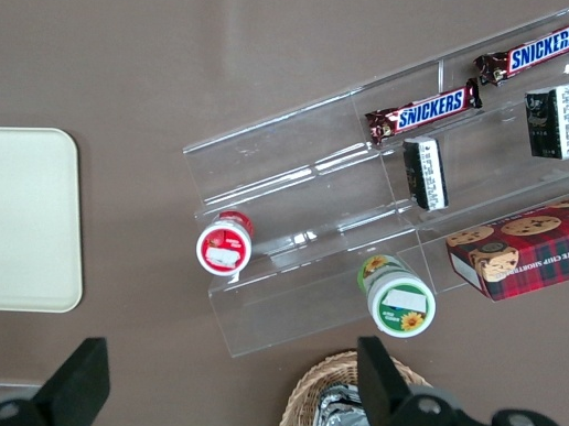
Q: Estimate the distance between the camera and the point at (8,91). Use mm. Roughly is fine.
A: 565
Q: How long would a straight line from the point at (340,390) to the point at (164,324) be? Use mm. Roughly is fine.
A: 252
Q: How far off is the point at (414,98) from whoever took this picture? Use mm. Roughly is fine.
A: 551
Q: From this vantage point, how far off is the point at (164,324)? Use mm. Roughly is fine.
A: 615
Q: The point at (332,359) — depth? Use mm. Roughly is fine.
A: 596
